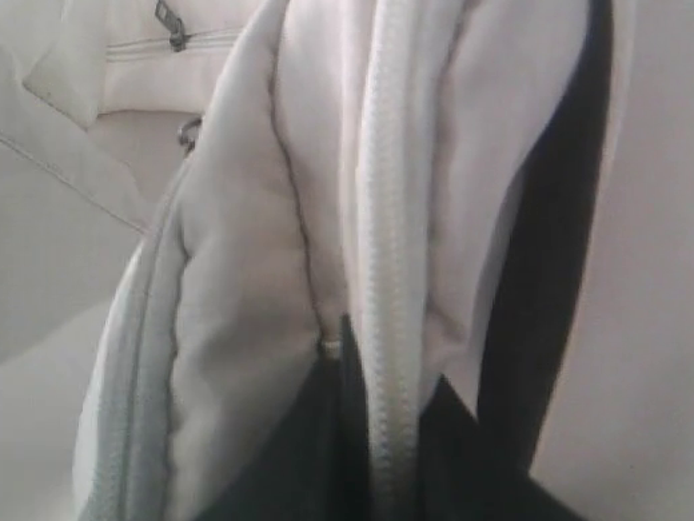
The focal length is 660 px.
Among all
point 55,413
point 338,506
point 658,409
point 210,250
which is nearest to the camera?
point 338,506

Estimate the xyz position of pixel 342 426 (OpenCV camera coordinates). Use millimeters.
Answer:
(-1, 24, 98)

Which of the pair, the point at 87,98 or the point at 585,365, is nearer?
the point at 585,365

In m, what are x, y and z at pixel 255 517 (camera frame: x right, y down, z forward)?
(-0.010, 0.028, 0.073)

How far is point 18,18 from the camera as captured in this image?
1.156ft

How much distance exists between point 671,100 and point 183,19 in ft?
0.787

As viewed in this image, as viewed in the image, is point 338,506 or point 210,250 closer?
point 338,506

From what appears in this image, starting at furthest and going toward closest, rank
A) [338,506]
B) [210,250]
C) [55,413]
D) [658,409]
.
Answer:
[55,413] > [658,409] > [210,250] > [338,506]

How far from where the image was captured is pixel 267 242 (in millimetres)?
131

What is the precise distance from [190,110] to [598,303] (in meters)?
0.224

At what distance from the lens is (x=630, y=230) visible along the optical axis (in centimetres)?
23.2

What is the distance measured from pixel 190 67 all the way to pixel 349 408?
28.0cm

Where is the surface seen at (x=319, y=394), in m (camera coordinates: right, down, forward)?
(-0.004, 0.021, 0.104)

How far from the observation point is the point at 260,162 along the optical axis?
0.440 feet

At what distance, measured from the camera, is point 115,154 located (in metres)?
0.363

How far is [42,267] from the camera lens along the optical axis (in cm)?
34.2

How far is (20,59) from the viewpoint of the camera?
1.112 ft

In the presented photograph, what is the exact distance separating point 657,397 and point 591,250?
53mm

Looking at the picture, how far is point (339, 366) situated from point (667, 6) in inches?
7.93

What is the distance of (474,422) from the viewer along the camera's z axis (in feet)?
0.308

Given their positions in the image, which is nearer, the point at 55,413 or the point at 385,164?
the point at 385,164

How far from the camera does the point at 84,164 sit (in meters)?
0.353

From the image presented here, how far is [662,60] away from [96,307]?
0.911 ft
